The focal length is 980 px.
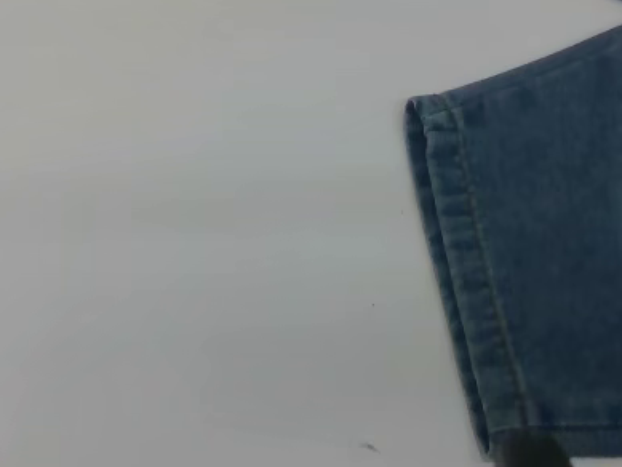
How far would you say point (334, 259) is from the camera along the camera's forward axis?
44.5 cm

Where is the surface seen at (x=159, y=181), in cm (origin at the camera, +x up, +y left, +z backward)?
(2.5, 7.4, -48.1)

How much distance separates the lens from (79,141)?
1.639 feet

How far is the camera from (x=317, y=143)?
0.483 meters

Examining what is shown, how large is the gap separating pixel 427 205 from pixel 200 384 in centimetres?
13.2

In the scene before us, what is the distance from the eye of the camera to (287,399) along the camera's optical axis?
0.412 metres

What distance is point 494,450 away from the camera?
38.7 centimetres

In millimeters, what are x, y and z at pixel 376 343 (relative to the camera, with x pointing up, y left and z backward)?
(-47, -28, -421)

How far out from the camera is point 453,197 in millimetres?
451

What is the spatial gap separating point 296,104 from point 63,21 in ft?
0.470

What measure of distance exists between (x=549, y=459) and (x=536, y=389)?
11.53 inches

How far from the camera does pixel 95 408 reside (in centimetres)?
42.1

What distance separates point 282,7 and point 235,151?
0.094 metres

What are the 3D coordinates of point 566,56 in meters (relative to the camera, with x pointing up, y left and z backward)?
(0.087, -0.126, -0.483)

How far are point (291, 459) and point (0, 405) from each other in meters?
0.130

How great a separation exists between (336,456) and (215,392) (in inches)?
2.38

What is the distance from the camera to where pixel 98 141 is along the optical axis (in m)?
0.498

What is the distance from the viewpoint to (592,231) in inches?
17.04
